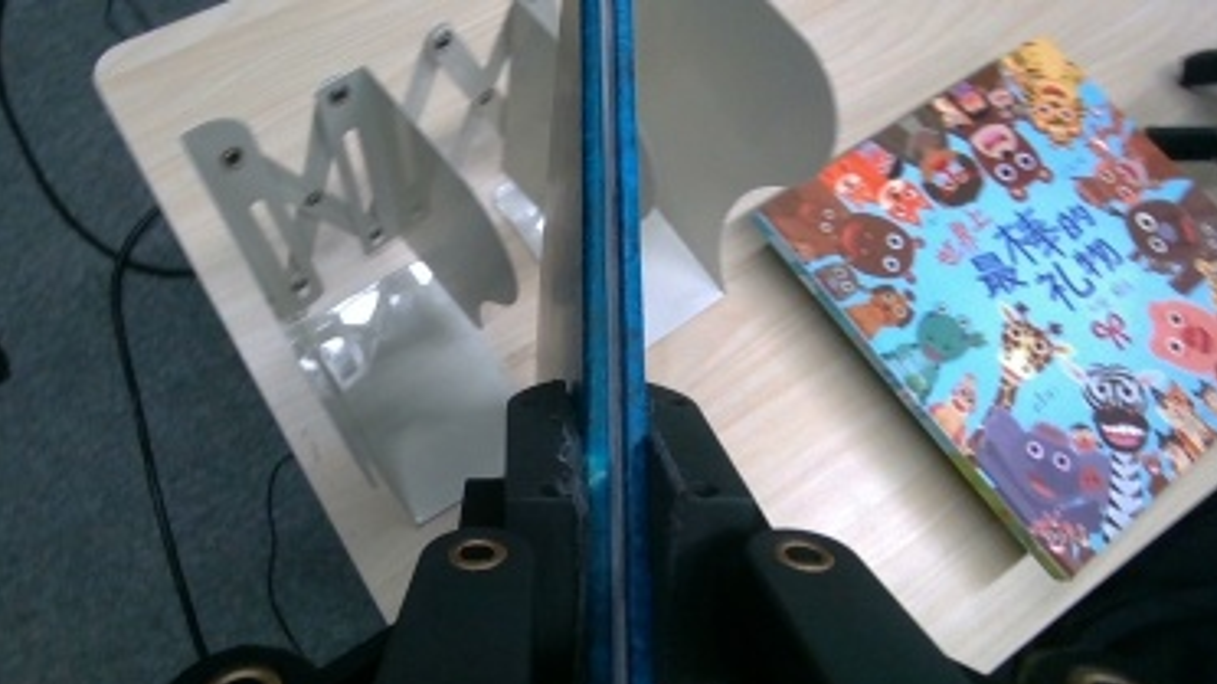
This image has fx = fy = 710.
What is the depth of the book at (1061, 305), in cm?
40.4
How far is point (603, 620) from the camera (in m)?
0.080
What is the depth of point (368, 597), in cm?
96.6
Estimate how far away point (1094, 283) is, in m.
0.423
